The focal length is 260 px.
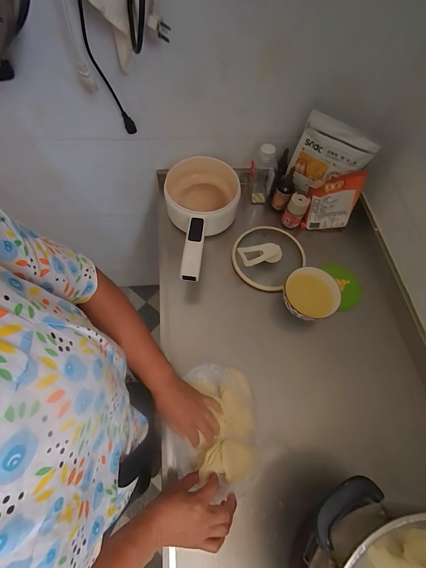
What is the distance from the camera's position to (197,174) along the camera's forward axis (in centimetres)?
74.3

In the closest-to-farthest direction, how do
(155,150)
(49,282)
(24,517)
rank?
(24,517)
(49,282)
(155,150)

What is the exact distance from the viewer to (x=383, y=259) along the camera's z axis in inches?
26.67

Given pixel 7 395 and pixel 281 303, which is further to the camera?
pixel 281 303

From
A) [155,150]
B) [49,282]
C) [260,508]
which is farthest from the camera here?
[155,150]

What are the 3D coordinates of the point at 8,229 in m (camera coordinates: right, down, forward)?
(-0.185, -0.049, 0.231)

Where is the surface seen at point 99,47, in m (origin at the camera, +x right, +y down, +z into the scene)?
(-0.215, -0.446, 0.482)

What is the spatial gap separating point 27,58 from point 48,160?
0.811 ft

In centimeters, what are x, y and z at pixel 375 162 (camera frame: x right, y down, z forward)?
(47.0, -35.0, 73.7)

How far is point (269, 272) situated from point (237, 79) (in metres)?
0.441

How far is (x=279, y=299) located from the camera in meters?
0.665

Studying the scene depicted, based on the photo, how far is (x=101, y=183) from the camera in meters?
0.809

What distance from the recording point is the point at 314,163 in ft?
2.171

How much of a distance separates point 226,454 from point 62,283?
0.428 m

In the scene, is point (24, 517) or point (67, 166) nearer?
point (24, 517)

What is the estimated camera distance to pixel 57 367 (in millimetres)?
213

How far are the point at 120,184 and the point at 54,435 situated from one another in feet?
2.530

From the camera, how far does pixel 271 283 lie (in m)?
0.695

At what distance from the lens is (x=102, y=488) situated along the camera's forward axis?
0.258 metres

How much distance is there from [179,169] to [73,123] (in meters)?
0.274

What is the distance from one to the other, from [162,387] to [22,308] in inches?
11.41

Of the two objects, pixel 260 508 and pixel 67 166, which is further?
pixel 67 166

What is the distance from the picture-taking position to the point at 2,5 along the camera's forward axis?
381 mm
